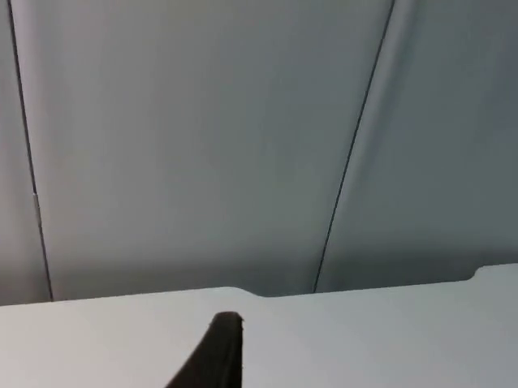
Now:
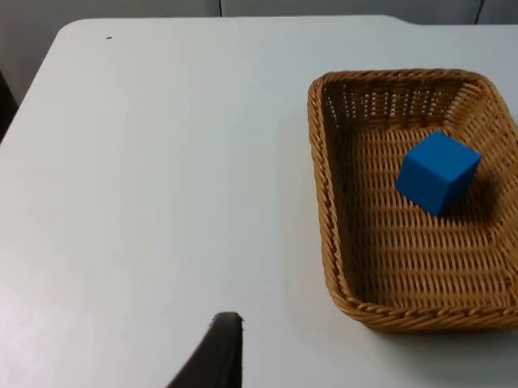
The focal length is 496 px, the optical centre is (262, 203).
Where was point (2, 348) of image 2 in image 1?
out of view
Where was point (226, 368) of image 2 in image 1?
on the gripper
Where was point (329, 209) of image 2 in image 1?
out of view
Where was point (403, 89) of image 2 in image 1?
out of view
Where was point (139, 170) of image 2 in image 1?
out of view
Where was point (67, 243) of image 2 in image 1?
out of view
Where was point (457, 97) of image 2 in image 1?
out of view
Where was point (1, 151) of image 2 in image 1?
out of view
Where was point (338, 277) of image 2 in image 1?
out of view
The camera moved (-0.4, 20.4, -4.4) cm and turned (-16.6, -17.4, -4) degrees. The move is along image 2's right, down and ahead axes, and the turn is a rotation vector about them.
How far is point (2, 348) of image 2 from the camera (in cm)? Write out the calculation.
Same point in image 1: out of view, so can't triangulate
Depth ≈ 42.3 cm
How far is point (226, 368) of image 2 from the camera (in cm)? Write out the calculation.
Same point in image 1: it moves with the camera, so can't triangulate
Depth ≈ 8.3 cm
